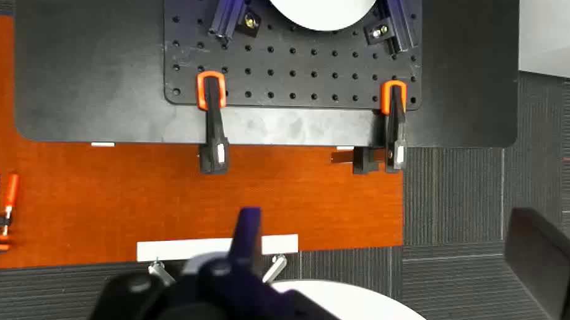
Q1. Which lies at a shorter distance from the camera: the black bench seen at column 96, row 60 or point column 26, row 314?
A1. The black bench seen at column 96, row 60, it seems.

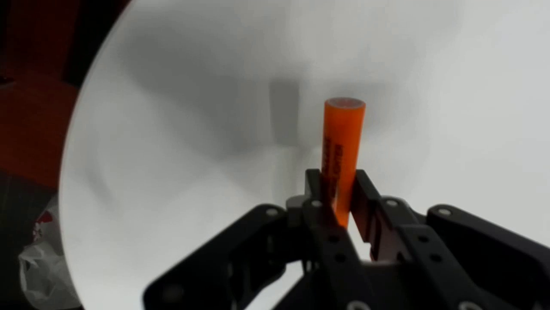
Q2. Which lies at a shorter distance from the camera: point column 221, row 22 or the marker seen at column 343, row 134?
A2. The marker seen at column 343, row 134, it seems.

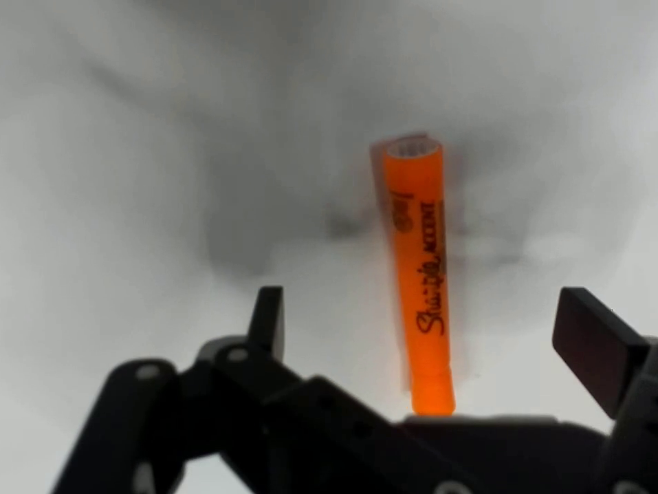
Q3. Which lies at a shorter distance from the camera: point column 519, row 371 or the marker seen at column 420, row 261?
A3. The marker seen at column 420, row 261, it seems.

